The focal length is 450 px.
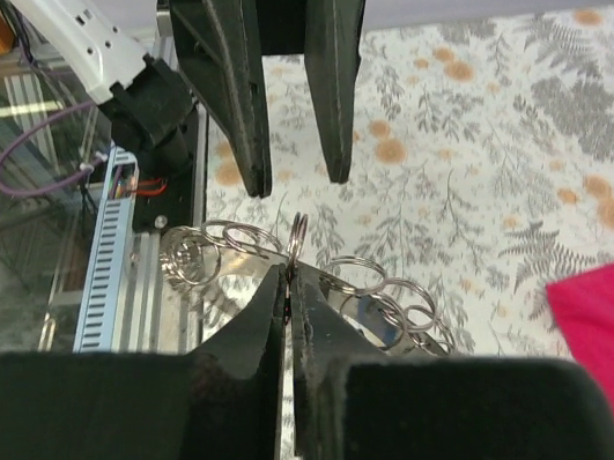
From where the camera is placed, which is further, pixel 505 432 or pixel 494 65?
pixel 494 65

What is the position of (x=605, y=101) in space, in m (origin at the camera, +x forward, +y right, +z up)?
(0.599, 0.394, 0.171)

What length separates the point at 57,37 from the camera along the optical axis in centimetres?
39.9

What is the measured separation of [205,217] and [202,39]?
15.75 inches

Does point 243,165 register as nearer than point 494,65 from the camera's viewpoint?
Yes

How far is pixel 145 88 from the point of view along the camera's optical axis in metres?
0.444

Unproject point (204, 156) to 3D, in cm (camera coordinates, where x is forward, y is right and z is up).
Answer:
(58.1, -13.3, 9.5)

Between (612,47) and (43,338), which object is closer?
(43,338)

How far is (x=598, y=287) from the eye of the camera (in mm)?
449

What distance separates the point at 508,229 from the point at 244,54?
45.5 cm

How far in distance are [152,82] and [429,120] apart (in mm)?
350

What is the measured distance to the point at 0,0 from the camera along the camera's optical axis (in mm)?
653

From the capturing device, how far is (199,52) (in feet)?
0.553

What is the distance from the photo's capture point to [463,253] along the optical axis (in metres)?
0.495

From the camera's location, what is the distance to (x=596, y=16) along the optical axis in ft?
2.257

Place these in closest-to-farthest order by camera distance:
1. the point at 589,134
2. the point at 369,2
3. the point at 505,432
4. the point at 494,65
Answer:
the point at 505,432 → the point at 589,134 → the point at 494,65 → the point at 369,2

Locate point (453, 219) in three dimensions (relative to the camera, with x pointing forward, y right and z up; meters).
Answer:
(0.518, 0.166, 0.013)

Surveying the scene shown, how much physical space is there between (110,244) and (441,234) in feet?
1.241

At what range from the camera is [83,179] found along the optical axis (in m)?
0.571

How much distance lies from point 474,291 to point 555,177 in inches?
7.42

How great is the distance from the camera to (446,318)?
1.507ft

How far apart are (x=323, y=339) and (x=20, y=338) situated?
1.631 ft

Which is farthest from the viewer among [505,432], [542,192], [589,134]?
[589,134]
